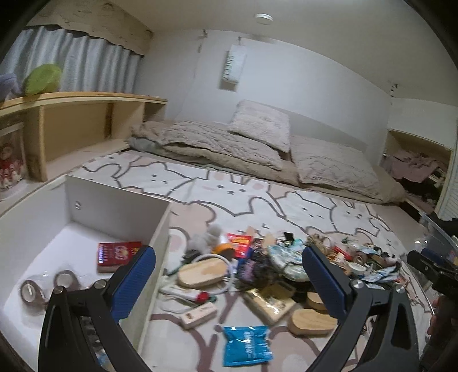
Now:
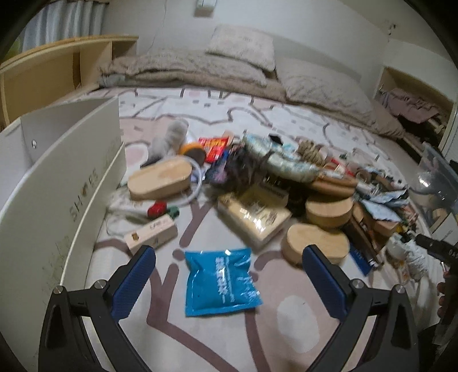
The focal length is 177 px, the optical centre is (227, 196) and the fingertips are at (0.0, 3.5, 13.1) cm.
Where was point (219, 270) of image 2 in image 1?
[247, 339]
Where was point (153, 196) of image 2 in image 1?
[197, 285]
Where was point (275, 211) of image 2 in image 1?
[285, 301]
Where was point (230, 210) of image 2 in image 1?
[254, 300]
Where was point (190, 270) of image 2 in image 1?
[227, 339]
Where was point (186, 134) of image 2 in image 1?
[220, 235]
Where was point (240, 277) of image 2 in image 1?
[259, 343]
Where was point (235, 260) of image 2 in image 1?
[256, 333]
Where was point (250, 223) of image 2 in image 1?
[268, 310]
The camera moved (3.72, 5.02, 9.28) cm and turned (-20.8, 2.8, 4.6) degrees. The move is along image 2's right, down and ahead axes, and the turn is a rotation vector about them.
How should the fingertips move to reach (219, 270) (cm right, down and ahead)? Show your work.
Match in image 1: (247, 339)
Lens distortion: too large to triangulate
Estimated depth ≈ 15.1 cm
Right of the camera ≈ -0.6 cm
Down from the camera ≈ 6.7 cm
From the fingertips = (right, down, depth) − fingertips = (-0.6, 6.7, 15.1) − (0.0, 3.5, 13.1) = (-0.6, 3.2, 2.0) cm
Would closing now pinch that exact spot? no
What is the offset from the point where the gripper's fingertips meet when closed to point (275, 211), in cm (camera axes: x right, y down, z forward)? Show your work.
Match in image 1: (285, 301)
Lens distortion: too large to triangulate
Estimated depth ≈ 19.5 cm
Right of the camera ≈ 5.5 cm
Down from the camera ≈ 1.6 cm
From the fingertips = (right, down, depth) − fingertips = (5.5, 1.6, 19.5) − (0.0, 3.5, 13.1) = (5.5, -1.9, 6.4) cm
Would closing now pinch that exact spot? no
